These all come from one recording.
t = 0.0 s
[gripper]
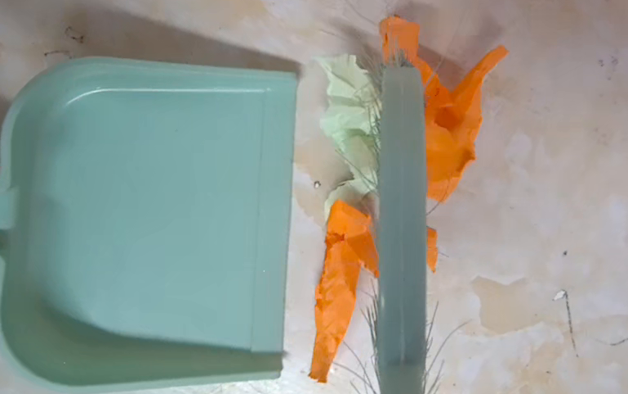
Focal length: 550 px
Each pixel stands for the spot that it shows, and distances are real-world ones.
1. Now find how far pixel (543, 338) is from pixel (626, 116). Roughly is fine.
Straight line: 122 mm.
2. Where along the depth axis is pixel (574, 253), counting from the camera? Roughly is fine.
287 mm from the camera.
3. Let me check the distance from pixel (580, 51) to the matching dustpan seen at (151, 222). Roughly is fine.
Best guess: 241 mm.
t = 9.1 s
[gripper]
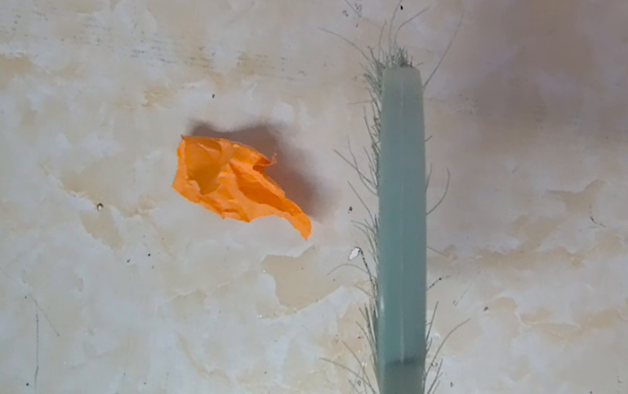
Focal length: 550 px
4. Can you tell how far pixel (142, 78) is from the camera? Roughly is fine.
Close to 324 mm.
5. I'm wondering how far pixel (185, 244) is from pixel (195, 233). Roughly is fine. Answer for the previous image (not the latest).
That's roughly 7 mm.
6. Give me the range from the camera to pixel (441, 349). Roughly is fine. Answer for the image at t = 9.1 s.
Somewhere near 277 mm.
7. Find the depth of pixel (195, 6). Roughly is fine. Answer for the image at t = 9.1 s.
Roughly 317 mm from the viewpoint.
